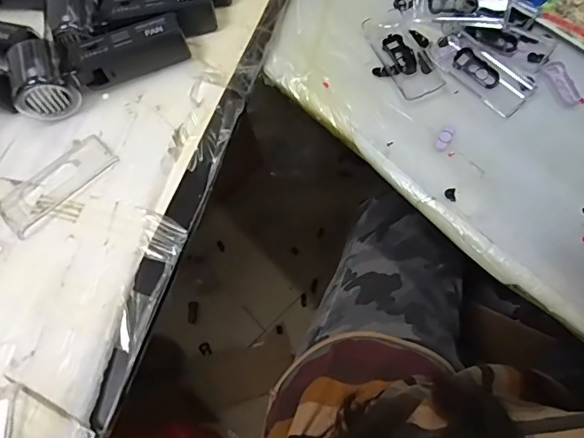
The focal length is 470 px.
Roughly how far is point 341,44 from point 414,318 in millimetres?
315

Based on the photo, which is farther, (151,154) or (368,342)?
(368,342)

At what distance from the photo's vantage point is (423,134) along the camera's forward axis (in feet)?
1.446

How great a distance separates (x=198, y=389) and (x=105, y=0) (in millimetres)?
887

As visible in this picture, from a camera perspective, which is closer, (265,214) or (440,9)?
(440,9)

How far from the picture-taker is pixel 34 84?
44.1 cm

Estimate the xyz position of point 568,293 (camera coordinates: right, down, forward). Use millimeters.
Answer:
(230, 62, 375)

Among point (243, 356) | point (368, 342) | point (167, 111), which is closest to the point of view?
point (167, 111)

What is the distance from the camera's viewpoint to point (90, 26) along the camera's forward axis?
47.2 cm

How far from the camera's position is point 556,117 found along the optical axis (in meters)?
0.432

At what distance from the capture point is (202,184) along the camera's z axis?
0.438 metres

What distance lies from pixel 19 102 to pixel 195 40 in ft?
0.590

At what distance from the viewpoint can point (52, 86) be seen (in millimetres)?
445

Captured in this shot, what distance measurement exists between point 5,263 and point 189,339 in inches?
31.30

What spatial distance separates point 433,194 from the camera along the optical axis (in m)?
0.418

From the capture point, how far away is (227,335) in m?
1.178

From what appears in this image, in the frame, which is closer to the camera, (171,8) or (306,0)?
(171,8)

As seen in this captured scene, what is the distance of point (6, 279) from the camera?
0.420 meters

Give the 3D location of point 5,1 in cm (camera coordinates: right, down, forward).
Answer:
(-31.9, -24.3, 53.5)

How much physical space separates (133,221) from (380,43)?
0.994 feet

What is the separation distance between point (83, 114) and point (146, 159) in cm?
9.1

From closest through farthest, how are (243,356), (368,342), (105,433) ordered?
(105,433)
(368,342)
(243,356)

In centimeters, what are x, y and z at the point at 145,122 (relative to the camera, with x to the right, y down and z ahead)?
(-14.2, -9.4, 46.2)
